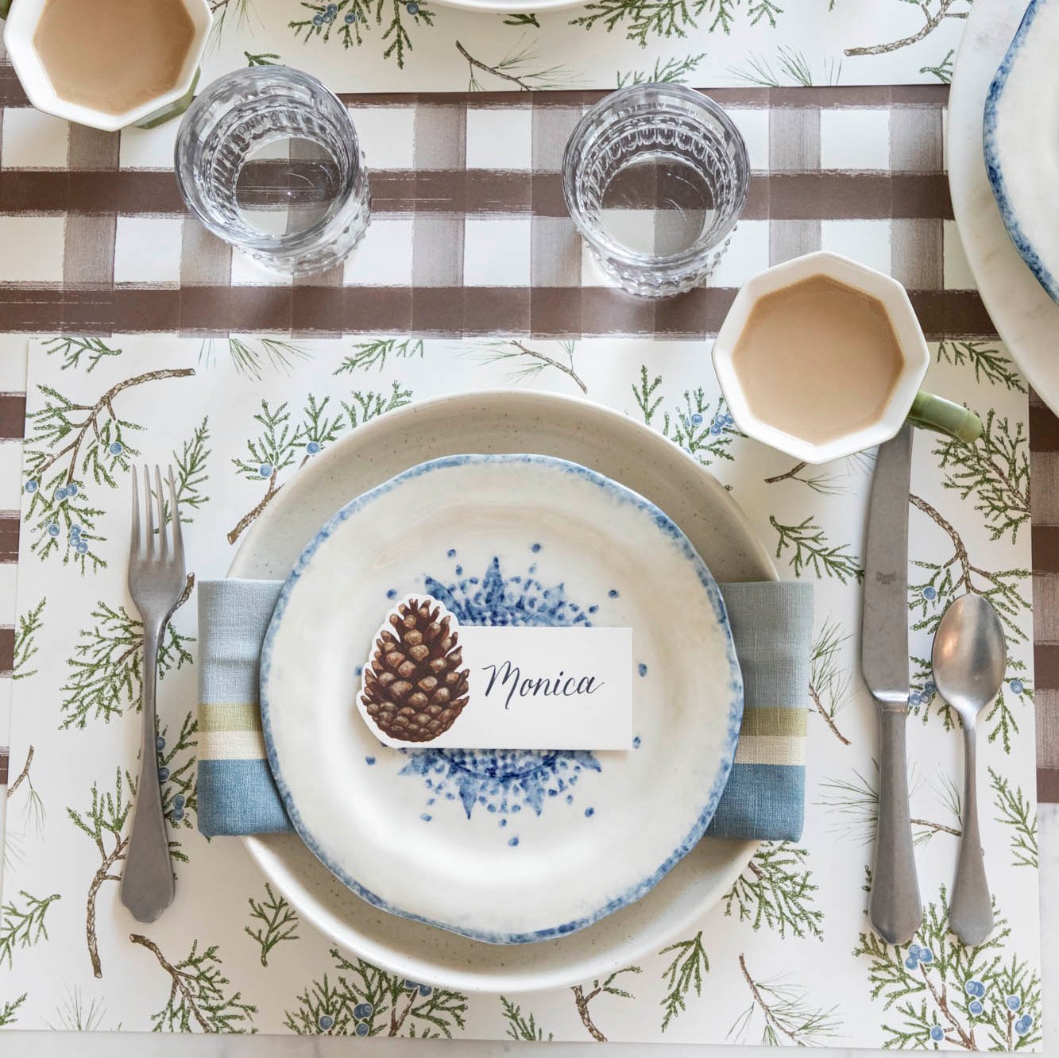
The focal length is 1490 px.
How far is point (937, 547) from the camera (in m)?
0.667
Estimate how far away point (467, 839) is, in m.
0.629
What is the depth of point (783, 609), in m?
0.623
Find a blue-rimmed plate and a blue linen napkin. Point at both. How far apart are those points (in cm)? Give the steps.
Blue-rimmed plate: at (486, 799), depth ≈ 63.1 cm
Blue linen napkin: at (744, 790), depth ≈ 62.5 cm
Gap in the image plane ≈ 10.8 cm
Depth gap = 63.1 - 62.5 = 0.6 cm
Total distance = √(gap in the image plane² + depth gap²) = √(10.8² + 0.6²) = 10.8 cm
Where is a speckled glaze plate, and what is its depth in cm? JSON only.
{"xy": [543, 438], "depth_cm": 64.6}
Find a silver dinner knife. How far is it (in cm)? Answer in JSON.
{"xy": [890, 686], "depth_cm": 65.0}
